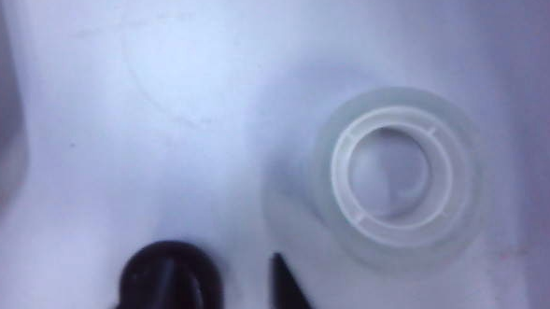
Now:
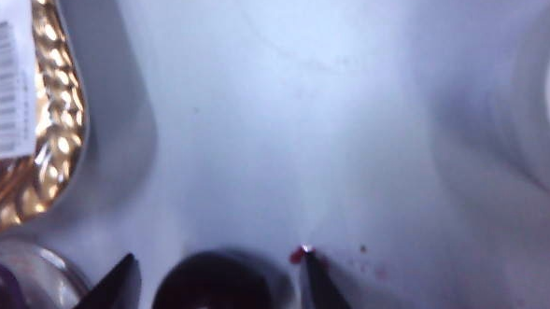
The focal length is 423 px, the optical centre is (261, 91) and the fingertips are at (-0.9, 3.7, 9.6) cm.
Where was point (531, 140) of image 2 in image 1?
[320, 194]
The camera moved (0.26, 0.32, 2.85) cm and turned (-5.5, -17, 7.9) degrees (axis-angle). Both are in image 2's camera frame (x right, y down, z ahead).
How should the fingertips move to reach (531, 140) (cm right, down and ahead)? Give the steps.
In image 1: (320, 194)
Lens distortion: small
Corrected for the turn = (320, 194) rotated by (5.5, 17, -7.9) degrees = (467, 141)
Disparity in x = 467 - 531 = -64 px
Pixels from centre = 467 - 261 = 206 px
Depth = (focal length * move right - pixels from centre * move ahead) / disparity = (423 * 0.26 - 206 * 2.85) / (-64) = (109.98 - 587.1) / (-64) = -477.12 / (-64) = 7.5 cm
Right of the camera = (x - centre x) * depth / focal length = (531 - 261) * 7.5 / 423 = 4.8 cm
Down from the camera = (y - centre y) * depth / focal length = (140 - 91) * 7.5 / 423 = 0.9 cm
From the fingertips = (right, down, depth) - fingertips = (4.8, 0.9, 7.5) - (-0.9, 3.7, 9.6) = (5.7, -2.8, -2.1) cm
If I closed now, would that point be between the fingertips? no
